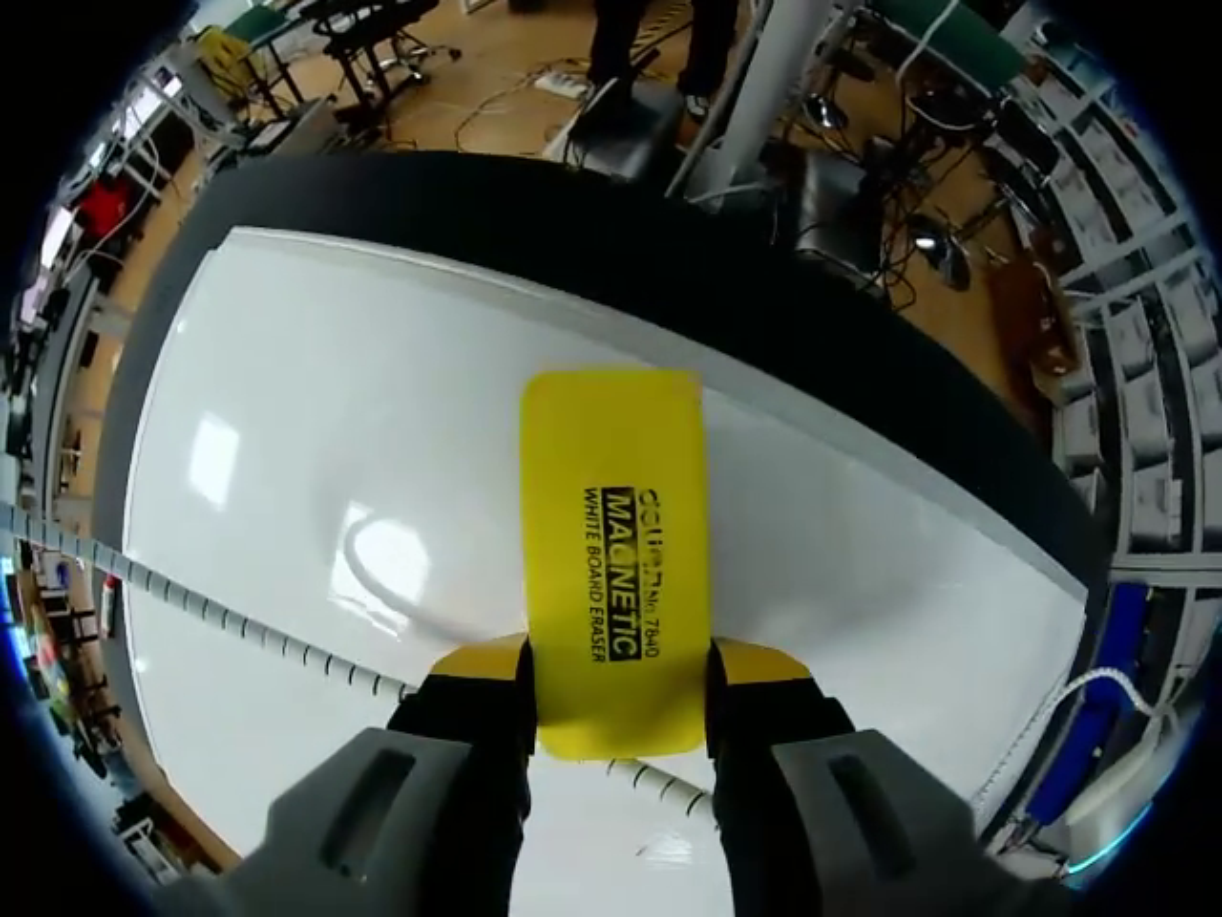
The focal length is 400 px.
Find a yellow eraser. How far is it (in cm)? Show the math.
Pixel: (613, 438)
Endpoints: (526, 566), (707, 559)
Apparent span = √((707 − 526)² + (566 − 559)²) = 181 px
True span ≈ 4.3 cm
Distance = focal length × true span / apparent span = 400 × 4.3 / 181 = 9.5 cm
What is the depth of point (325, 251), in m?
0.157
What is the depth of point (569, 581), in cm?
9.1
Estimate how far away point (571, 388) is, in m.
0.096
